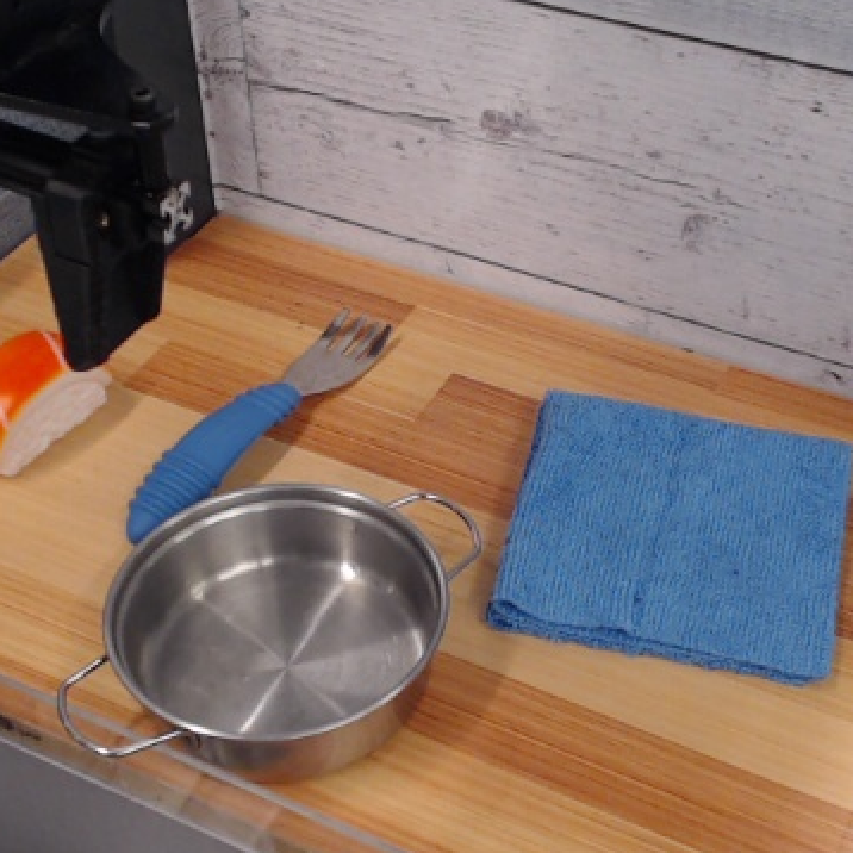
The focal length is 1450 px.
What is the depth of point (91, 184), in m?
0.29
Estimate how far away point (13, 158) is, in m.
0.30
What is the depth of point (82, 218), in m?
0.29
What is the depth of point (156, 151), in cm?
29.1
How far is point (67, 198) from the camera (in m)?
0.29
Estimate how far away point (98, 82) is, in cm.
29.1
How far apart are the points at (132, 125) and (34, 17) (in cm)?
3.8
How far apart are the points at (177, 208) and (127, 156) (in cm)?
1.4
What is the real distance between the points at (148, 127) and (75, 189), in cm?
2.1
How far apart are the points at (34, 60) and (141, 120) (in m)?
0.03
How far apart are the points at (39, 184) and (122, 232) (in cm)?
2.1
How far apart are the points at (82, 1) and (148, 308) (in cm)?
6.8
